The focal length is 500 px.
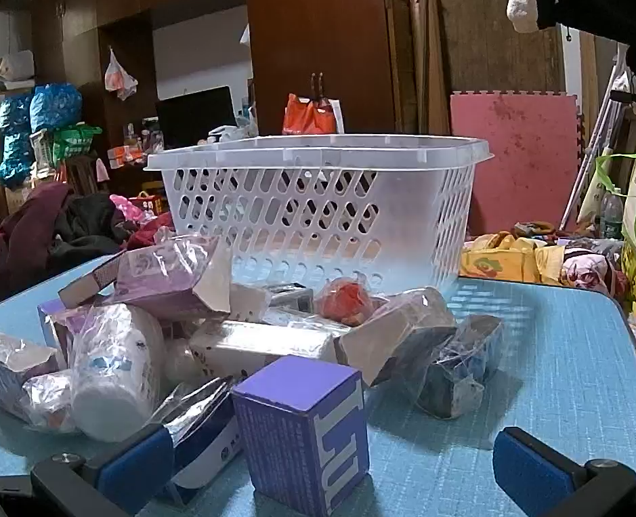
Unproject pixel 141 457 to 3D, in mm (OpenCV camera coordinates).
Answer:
(-40, 44, 103)

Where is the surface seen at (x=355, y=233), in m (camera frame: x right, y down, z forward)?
(0.026, -0.018, 0.356)

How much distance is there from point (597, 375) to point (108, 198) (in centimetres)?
134.7

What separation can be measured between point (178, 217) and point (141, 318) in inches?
8.15

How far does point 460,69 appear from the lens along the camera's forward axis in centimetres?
269.4

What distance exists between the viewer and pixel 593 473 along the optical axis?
0.08 metres

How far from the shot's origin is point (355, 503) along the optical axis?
19.3 cm

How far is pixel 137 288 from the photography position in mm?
262

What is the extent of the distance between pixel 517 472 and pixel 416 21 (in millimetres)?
2870

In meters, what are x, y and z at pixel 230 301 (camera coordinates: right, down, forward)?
(-0.050, 0.024, 0.286)

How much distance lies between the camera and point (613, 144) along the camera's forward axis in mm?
1580

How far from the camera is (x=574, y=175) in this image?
8.290 ft

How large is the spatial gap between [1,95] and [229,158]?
3629 mm

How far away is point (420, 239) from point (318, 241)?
0.08m

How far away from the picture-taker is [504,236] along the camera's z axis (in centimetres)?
132.4

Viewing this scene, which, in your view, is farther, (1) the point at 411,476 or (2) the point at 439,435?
(2) the point at 439,435

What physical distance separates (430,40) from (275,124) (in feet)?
3.22

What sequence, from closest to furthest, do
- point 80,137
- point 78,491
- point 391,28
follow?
point 78,491, point 391,28, point 80,137

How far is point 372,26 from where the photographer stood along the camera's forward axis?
2345mm

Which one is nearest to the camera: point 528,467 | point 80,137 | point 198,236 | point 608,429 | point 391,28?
point 528,467

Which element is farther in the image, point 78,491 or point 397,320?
point 397,320

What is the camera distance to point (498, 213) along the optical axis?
2725 mm

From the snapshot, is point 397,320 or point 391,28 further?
point 391,28
